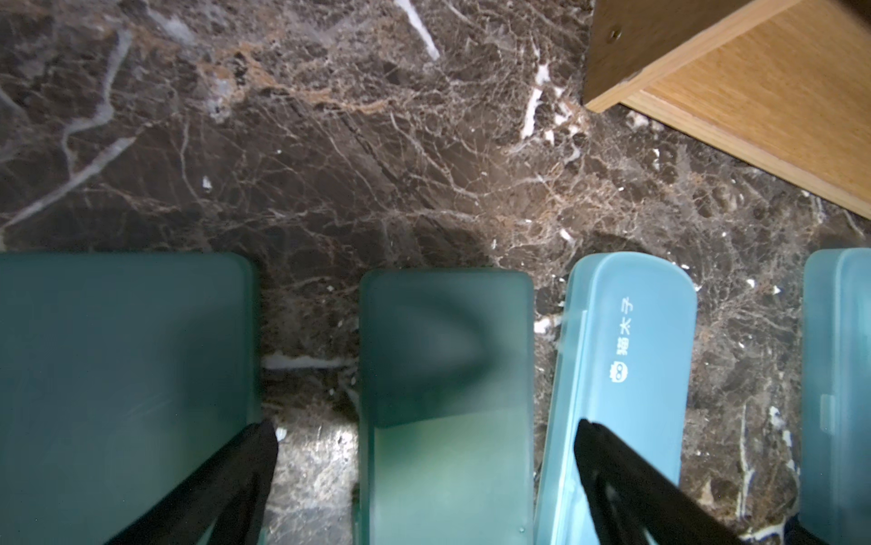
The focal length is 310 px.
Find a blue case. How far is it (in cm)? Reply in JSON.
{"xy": [621, 383], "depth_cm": 14.5}
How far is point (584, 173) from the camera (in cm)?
16.4
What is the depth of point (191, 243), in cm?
11.2
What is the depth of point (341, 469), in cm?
12.6
